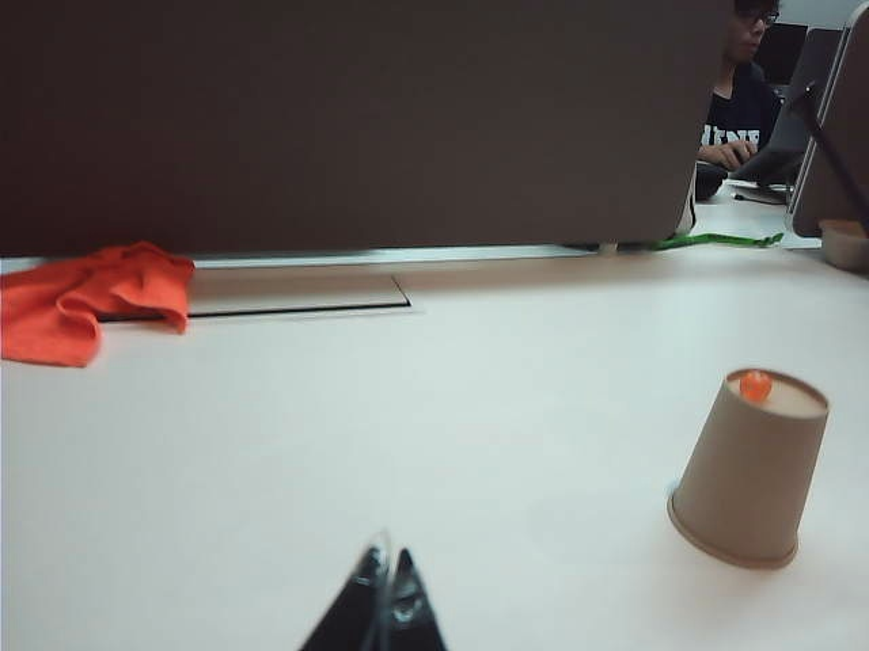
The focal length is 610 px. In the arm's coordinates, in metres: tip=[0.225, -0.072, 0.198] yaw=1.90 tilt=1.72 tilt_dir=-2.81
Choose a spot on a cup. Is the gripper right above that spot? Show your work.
Cup: at (747, 469)
Where the gripper would land: below the image
Error right in the image ≈ 0.168 m
Error up in the image ≈ 0.204 m
Image right, in the arm's axes = (cos(yaw), sin(yaw)) = (cos(1.90), sin(1.90)) = (-0.323, 0.946)
Image up, in the arm's axes = (-sin(yaw), cos(yaw)) = (-0.946, -0.323)
Move = error right × image right + error up × image up = 0.168 × (-0.323, 0.946) + 0.204 × (-0.946, -0.323) = (-0.247, 0.093) m
Goal = tip + move = (0.225, -0.072) + (-0.247, 0.093) = (-0.022, 0.021) m
Length of the move = √((-0.247)² + 0.093²) = 0.264 m
Lined up (within 0.02 m)? 0.264 ≥ 0.02, so no
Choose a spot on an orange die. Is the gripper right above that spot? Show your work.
Orange die: at (758, 385)
Where the gripper would land: below the image
Error right in the image ≈ 0.176 m
Error up in the image ≈ 0.225 m
Image right, in the arm's axes = (cos(yaw), sin(yaw)) = (cos(1.90), sin(1.90)) = (-0.323, 0.946)
Image up, in the arm's axes = (-sin(yaw), cos(yaw)) = (-0.946, -0.323)
Move = error right × image right + error up × image up = 0.176 × (-0.323, 0.946) + 0.225 × (-0.946, -0.323) = (-0.270, 0.094) m
Goal = tip + move = (0.225, -0.072) + (-0.270, 0.094) = (-0.045, 0.022) m
Length of the move = √((-0.270)² + 0.094²) = 0.286 m
Lined up (within 0.02 m)? 0.286 ≥ 0.02, so no
